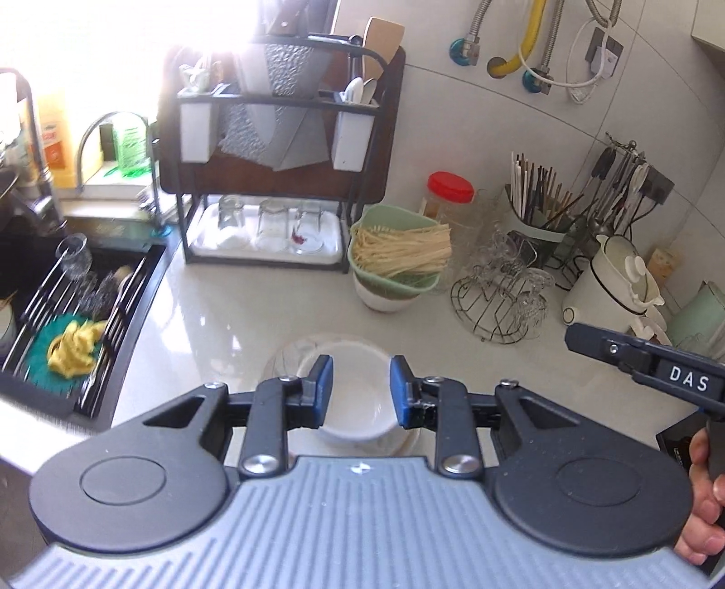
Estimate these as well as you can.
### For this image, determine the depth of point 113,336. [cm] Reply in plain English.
The camera is separated from point 113,336 by 43.8cm.

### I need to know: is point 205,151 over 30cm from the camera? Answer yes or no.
Yes

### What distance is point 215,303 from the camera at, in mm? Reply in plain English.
Measured from the camera, point 215,303 is 508mm away.

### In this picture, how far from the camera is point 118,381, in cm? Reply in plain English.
Point 118,381 appears at a camera distance of 36.7cm.

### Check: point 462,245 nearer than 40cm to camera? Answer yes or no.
No

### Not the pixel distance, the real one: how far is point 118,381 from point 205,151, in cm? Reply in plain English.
As the crow flies, point 118,381 to point 205,151 is 35.3cm.

